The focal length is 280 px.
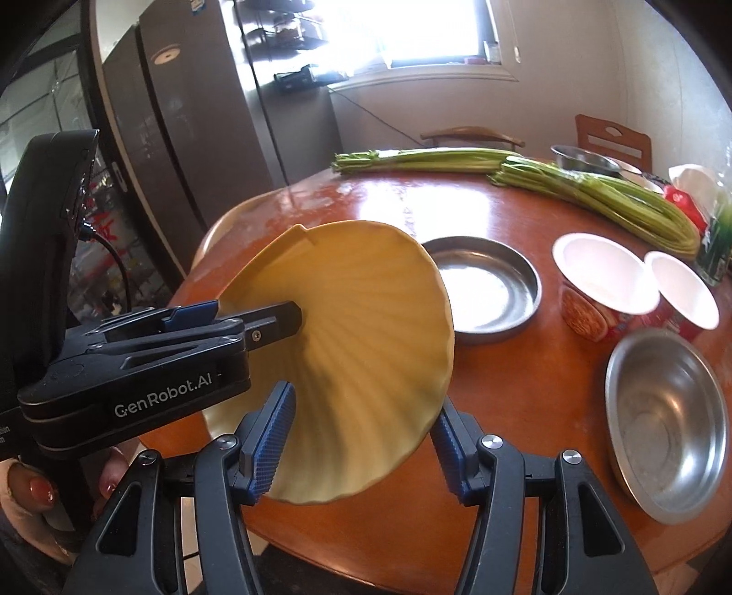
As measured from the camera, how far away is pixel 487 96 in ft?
2.976

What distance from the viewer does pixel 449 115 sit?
1.037 meters

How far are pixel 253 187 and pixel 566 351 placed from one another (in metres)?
1.015

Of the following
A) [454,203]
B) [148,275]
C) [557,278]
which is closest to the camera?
[557,278]

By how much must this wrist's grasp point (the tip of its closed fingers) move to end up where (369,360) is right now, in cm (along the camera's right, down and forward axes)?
(0.3, -1.4, 0.1)

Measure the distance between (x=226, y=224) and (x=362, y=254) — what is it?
2.091ft

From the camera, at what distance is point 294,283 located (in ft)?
0.538

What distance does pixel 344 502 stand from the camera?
0.468 ft

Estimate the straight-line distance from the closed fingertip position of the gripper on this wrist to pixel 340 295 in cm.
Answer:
5.4

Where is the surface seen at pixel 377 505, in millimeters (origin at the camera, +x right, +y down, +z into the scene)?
(10, 113, 139)

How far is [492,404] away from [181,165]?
129.8 centimetres

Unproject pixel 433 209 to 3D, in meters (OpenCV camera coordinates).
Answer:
(0.106, -0.152, 0.387)

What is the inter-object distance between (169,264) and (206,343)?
1.759 m

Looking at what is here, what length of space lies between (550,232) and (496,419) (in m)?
0.275

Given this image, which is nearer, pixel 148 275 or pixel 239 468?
pixel 239 468

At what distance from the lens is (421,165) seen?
512 mm

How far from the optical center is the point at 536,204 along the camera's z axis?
0.359m

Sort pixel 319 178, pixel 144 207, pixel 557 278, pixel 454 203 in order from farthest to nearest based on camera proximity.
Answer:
pixel 144 207, pixel 319 178, pixel 454 203, pixel 557 278

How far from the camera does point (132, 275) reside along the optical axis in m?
1.288

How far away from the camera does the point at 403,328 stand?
126 mm

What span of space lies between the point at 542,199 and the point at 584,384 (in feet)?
1.142

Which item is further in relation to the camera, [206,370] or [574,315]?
[574,315]

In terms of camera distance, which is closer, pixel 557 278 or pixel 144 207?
pixel 557 278

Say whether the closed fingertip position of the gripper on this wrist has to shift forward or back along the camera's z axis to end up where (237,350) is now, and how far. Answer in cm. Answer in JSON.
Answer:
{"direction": "back", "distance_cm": 4.4}

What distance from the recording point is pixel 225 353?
8.2 centimetres

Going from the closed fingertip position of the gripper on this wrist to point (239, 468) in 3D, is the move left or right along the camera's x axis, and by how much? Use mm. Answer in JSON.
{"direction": "left", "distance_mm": 37}

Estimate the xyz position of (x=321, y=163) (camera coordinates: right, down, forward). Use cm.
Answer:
(-17.7, -67.3, 113.0)
